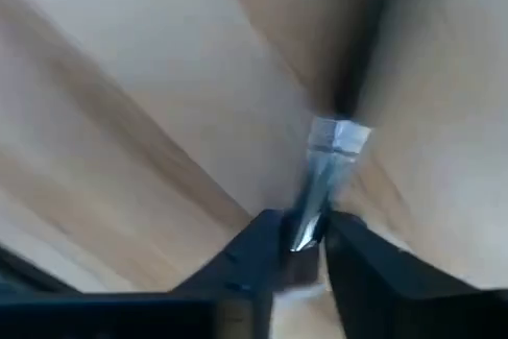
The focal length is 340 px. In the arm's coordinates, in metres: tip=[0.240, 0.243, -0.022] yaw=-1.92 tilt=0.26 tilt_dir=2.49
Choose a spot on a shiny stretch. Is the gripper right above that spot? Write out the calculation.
Shiny stretch: at (306, 213)
Going straight down, the gripper lands at: (307, 220)
Error right in the picture ~ 0.000 m
Error up in the picture ~ 0.016 m
Picture right, in the arm's axes = (cos(yaw), sin(yaw)) = (cos(-1.92), sin(-1.92)) = (-0.342, -0.940)
Picture up, in the arm's axes = (-sin(yaw), cos(yaw)) = (0.940, -0.342)
Move = error right * picture right + error up * picture up = 0.000 * (-0.342, -0.940) + 0.016 * (0.940, -0.342) = (0.015, -0.005) m
Target = tip + move = (0.240, 0.243) + (0.015, -0.005) = (0.255, 0.238) m
Distance to move = sqrt(0.015**2 + (-0.005)**2) = 0.016 m
Lined up (within 0.02 m)? 0.016 < 0.02, so yes
